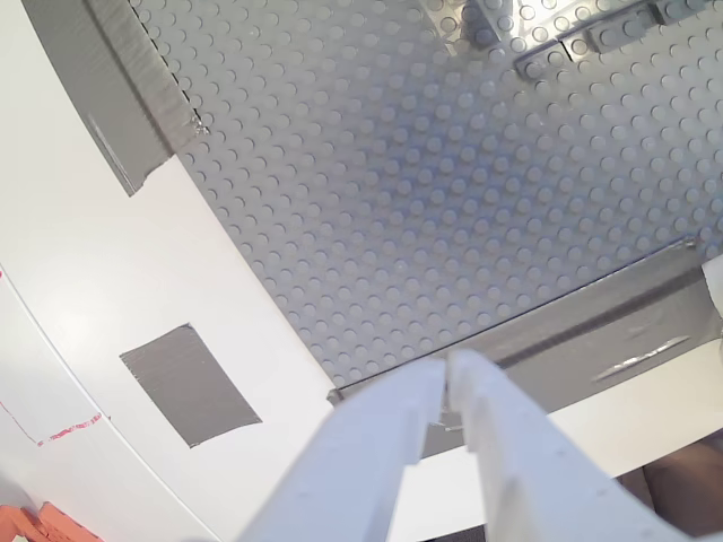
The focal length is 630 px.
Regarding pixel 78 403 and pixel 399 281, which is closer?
pixel 399 281

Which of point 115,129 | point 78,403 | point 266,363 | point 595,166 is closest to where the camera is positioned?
point 595,166

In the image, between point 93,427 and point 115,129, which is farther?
point 93,427

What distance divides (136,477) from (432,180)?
24.1 cm

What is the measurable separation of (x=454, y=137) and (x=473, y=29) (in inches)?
1.44

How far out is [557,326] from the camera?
0.222 meters

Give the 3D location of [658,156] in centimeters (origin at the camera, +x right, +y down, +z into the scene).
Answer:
(8.9, -3.1, 19.1)

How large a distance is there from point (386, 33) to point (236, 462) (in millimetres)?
210

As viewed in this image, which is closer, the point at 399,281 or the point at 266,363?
the point at 399,281

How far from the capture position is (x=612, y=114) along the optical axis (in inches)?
7.37

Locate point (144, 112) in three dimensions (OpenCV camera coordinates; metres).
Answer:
(-0.096, -0.052, 0.213)

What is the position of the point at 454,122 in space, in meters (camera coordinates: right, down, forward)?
(0.019, -0.041, 0.198)

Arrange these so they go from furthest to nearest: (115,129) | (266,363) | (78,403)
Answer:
(78,403), (266,363), (115,129)

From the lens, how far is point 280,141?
21.0 cm

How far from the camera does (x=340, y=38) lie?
191 mm

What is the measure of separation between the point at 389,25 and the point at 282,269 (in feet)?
0.322

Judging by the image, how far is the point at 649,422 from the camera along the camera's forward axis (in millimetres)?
236

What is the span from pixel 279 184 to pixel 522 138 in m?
0.086

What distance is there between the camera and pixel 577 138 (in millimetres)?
194

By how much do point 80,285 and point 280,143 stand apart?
12.6 centimetres

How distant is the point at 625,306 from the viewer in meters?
0.215

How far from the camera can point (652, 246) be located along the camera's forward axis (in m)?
0.204

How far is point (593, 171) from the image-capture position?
19.7 centimetres
